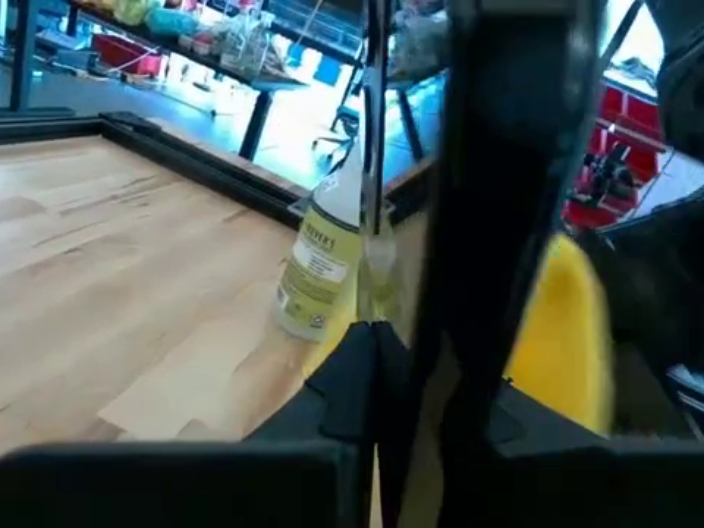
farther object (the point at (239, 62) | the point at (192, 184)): the point at (239, 62)
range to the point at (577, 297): 6 inches
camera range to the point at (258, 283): 18 inches
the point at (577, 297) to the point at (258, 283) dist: 14 inches
